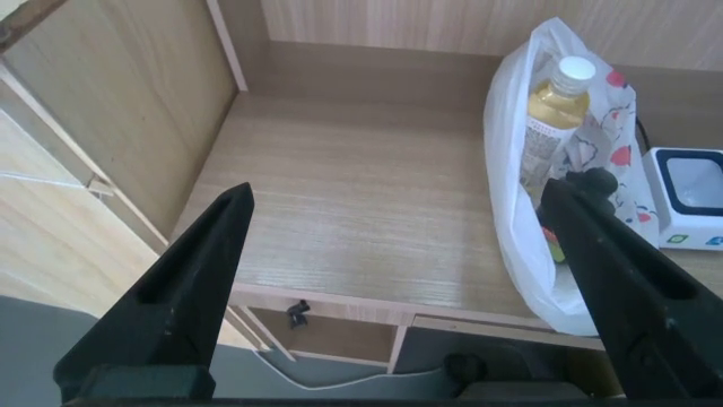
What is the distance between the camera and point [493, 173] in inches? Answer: 16.5 inches.
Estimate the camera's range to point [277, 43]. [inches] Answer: The depth is 25.8 inches.
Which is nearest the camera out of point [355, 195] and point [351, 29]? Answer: I'd say point [355, 195].
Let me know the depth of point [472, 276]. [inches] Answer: Roughly 16.8 inches.
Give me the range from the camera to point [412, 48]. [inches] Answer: Estimated at 25.2 inches.
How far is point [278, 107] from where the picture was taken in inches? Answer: Estimated at 22.5 inches.
